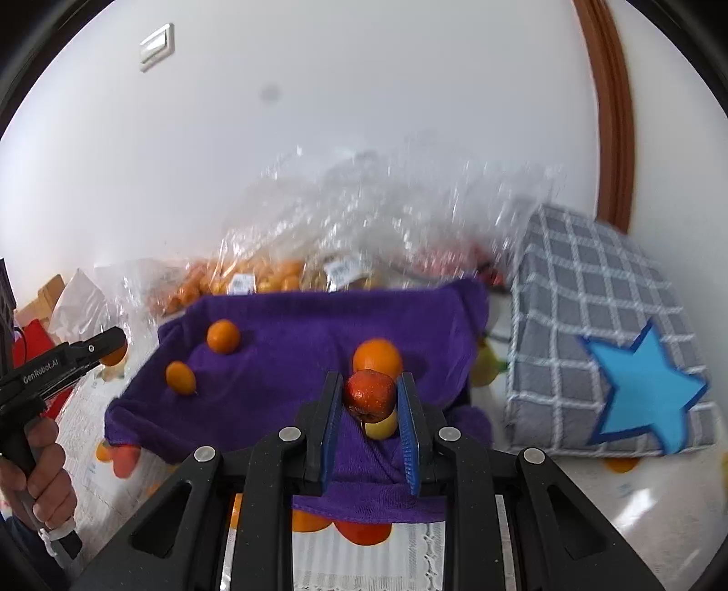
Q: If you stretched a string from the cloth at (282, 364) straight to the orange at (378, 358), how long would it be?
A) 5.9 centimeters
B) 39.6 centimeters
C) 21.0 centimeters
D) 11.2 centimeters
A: D
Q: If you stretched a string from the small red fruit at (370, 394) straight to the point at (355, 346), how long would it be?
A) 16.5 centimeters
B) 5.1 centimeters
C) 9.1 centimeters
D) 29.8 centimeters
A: A
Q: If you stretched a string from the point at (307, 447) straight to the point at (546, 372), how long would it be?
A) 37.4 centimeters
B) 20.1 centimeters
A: B
